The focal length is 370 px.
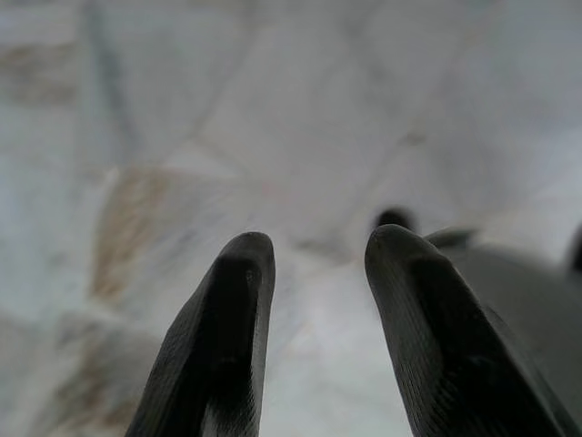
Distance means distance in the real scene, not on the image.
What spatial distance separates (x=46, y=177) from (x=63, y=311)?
0.295 metres

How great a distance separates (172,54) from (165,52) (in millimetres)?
15

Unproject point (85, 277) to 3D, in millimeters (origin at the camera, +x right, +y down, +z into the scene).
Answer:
(-449, 124, 787)

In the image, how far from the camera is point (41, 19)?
0.796m

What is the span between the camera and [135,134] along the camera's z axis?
76.5 cm

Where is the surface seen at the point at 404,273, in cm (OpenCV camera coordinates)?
(2.2, 1.1, 7.4)

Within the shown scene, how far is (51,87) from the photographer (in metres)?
0.795

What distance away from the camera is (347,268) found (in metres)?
0.658

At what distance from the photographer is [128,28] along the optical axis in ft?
2.523

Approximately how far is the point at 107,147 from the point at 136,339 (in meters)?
0.409

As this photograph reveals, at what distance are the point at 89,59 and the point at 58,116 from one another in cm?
13.9

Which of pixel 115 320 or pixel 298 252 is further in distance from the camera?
pixel 115 320

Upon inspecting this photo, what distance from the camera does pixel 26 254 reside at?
808mm

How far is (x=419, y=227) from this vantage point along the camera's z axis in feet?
2.056

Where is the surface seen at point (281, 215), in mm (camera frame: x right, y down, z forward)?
(-24, -8, 683)

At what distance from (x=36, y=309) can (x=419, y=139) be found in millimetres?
875

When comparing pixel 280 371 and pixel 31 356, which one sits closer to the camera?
pixel 280 371

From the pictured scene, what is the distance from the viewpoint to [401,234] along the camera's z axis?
0.090 metres

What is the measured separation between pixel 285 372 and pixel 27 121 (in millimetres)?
770

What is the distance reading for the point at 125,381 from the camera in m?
0.789
